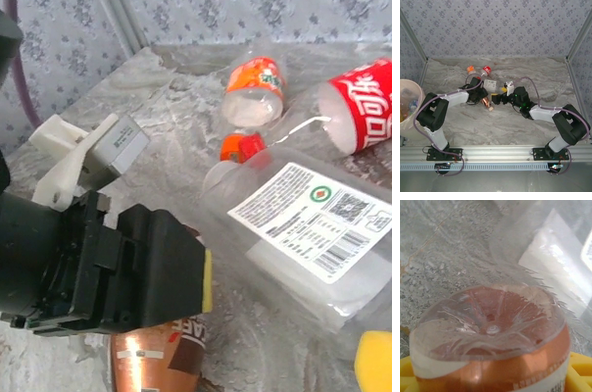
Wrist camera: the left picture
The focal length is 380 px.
Work out how far the gripper fingertips are from the orange bottle near (256, 85). Give it in centimetres. Round it. Tell me briefly.
Answer: Close to 32 cm.
In this image, how far are the gripper's fingertips from the large white-labelled bottle near (329, 239)? Give it in centimetres. Round it. Tell me briefly.
Answer: About 15 cm from the large white-labelled bottle near (329, 239).
How should the TCP move, along its own three axes, to reach the red-labelled bottle near (364, 102)? Give it in centimetres. Round it. Tell me briefly.
Answer: 15 cm to the right, 2 cm up and 22 cm forward.
